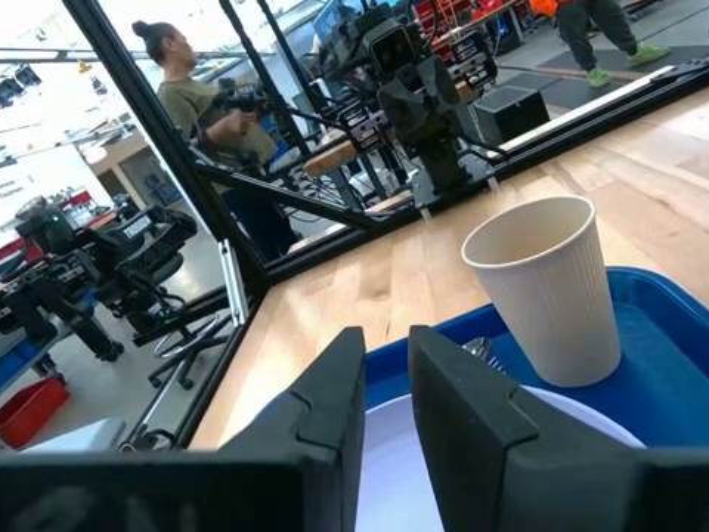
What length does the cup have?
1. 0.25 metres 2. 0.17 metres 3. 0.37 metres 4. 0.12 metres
4

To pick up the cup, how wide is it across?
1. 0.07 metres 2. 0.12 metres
1

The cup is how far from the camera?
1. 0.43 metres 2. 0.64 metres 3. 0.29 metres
3

